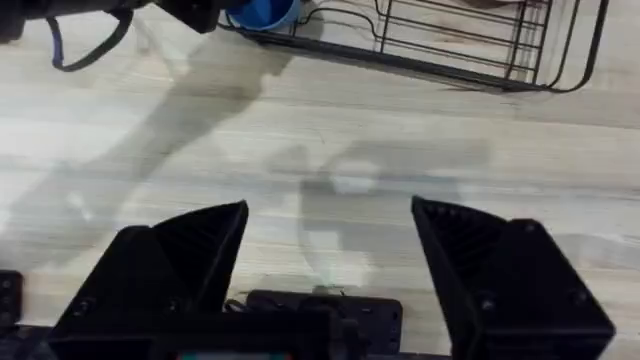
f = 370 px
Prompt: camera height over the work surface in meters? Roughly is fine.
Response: 0.47 m

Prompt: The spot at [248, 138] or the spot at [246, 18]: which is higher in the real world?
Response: the spot at [246, 18]

